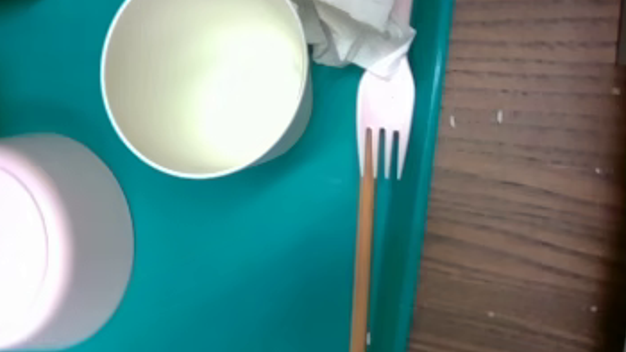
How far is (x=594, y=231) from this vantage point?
26.4cm

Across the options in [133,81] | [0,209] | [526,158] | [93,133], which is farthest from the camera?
[93,133]

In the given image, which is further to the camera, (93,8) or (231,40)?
(93,8)

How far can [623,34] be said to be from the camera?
10.36 inches

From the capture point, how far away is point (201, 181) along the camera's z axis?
0.29 metres

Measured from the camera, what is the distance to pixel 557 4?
27.1cm

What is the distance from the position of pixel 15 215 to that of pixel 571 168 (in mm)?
246

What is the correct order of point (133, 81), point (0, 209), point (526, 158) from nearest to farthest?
1. point (133, 81)
2. point (0, 209)
3. point (526, 158)

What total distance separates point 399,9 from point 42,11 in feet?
0.63

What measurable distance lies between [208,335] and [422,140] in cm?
13.9

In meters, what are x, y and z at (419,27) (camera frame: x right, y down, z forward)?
(0.046, -0.066, 0.268)

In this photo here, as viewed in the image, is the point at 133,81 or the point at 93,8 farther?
the point at 93,8

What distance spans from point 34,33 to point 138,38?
0.12 m

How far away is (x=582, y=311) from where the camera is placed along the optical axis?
26.3 cm

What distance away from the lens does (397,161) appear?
0.27 meters

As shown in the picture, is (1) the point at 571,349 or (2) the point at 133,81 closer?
(2) the point at 133,81

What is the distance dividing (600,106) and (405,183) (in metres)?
0.09

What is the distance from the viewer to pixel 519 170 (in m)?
0.27

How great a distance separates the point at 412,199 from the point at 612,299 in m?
0.10

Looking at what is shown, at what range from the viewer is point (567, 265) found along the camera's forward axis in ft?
0.87

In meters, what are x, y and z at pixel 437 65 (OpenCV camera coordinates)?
(0.053, -0.048, 0.260)

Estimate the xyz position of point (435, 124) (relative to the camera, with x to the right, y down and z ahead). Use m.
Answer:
(0.052, -0.022, 0.261)

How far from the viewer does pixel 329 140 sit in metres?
0.28
